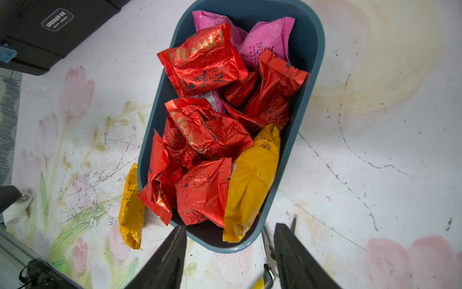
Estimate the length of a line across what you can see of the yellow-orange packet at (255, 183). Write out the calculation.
Actual span ≈ 3.3 cm
Opposite edges: (230, 178), (271, 187)
Apparent span = √((271 − 230)² + (187 − 178)²) = 42 px
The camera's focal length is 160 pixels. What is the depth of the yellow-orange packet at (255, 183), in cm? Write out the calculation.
Distance from the camera = focal length × actual span ÷ apparent span = 160 × 3.3 ÷ 42 = 12.6 cm
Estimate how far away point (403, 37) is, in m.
0.18
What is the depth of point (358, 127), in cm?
18.6
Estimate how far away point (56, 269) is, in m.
0.36
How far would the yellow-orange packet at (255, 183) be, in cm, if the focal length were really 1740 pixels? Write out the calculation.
Distance from the camera = focal length × actual span ÷ apparent span = 1740 × 3.3 ÷ 42 = 136.7 cm
